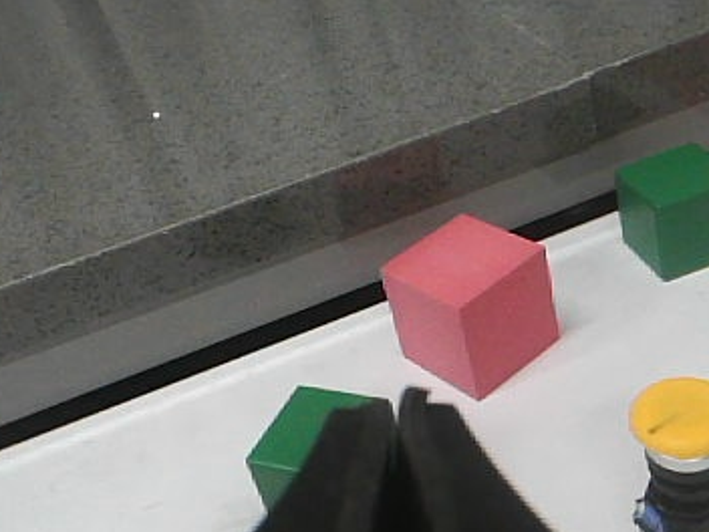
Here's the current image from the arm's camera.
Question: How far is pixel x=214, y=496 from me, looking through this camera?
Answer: 19 inches

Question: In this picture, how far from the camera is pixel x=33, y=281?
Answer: 20 inches

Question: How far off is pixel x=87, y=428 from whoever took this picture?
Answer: 22 inches

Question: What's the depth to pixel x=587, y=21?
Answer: 24 inches

